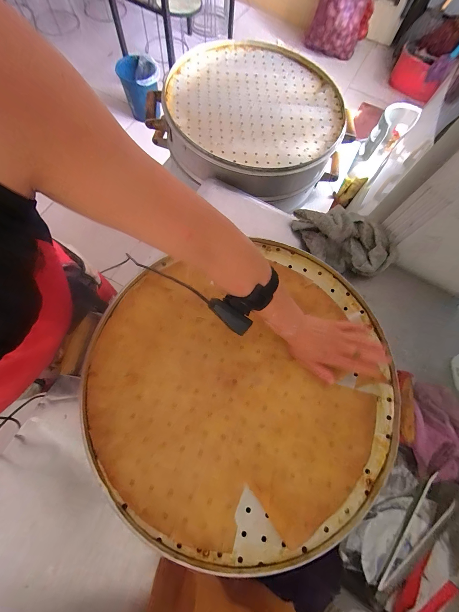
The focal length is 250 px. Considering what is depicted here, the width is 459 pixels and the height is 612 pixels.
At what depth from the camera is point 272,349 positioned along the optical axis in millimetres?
445

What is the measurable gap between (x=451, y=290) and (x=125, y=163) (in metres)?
0.764

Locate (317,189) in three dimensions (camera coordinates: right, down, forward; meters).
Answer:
(0.324, -0.429, 0.911)

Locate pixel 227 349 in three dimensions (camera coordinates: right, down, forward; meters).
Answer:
(-0.003, 0.080, 0.447)

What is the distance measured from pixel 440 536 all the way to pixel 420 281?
0.525 meters

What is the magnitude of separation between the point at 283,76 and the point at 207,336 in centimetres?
90.6

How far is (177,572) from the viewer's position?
18.26 inches

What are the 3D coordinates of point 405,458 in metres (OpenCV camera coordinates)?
(0.360, 0.312, 0.506)

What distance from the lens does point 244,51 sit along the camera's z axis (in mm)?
813

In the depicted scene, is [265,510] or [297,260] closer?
[265,510]

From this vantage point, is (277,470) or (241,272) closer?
(241,272)

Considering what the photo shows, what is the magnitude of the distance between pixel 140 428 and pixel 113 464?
6.3 cm

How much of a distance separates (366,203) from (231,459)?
2.964 ft

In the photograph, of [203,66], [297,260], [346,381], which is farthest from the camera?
[203,66]

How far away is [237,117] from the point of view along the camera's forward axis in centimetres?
73.7

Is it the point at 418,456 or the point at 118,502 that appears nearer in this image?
the point at 118,502

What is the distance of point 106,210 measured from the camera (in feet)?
0.715

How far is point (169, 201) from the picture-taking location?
0.243 metres

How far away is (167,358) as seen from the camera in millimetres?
432

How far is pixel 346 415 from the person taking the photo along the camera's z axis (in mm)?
433

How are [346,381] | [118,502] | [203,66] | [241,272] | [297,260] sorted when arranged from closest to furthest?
[241,272]
[118,502]
[346,381]
[297,260]
[203,66]

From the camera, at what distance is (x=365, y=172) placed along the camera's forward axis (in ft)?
3.732

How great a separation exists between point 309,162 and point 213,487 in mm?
768
